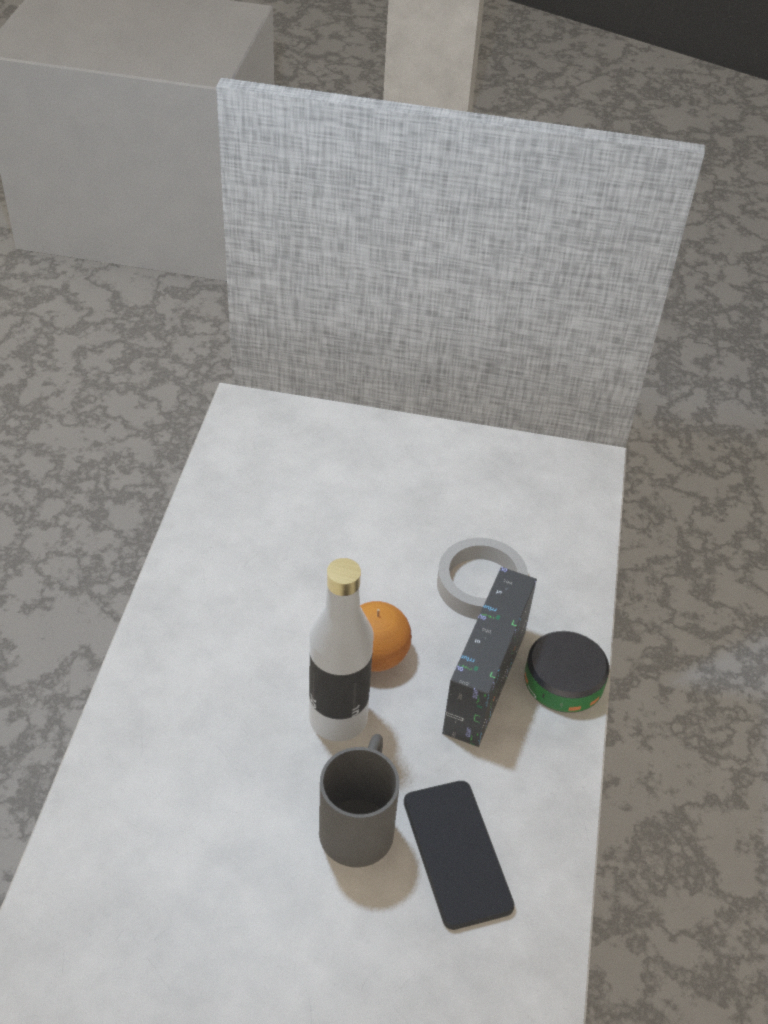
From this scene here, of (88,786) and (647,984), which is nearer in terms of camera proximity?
(88,786)

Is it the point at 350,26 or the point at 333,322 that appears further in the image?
the point at 350,26

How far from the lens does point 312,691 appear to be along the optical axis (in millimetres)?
1206

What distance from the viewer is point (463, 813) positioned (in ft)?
3.894

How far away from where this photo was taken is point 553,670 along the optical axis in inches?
50.10

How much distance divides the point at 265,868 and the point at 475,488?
1.780 ft

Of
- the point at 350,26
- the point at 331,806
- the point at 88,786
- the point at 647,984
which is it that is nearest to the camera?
the point at 331,806

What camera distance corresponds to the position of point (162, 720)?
49.23 inches

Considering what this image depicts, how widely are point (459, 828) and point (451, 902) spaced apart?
0.075m

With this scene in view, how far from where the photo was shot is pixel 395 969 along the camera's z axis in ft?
3.575

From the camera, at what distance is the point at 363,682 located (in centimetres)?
118.6

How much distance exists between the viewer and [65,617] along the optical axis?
2347mm

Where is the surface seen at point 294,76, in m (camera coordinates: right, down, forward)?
(-0.272, -1.323, 3.769)

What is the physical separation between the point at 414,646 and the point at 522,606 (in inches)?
5.54

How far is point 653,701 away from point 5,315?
1.742 metres

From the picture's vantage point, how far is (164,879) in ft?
3.727

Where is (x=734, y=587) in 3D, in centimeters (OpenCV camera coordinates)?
(70.0, 15.1, 247.8)
